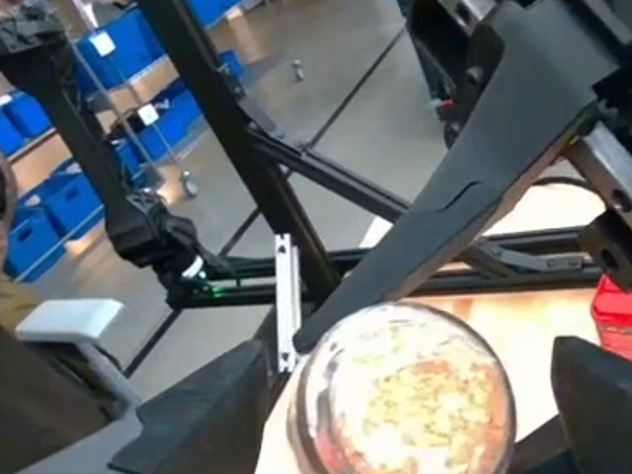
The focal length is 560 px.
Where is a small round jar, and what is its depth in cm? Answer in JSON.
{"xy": [402, 407], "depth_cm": 7.9}
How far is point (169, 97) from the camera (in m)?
3.607
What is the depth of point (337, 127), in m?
3.429
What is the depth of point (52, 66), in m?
0.612
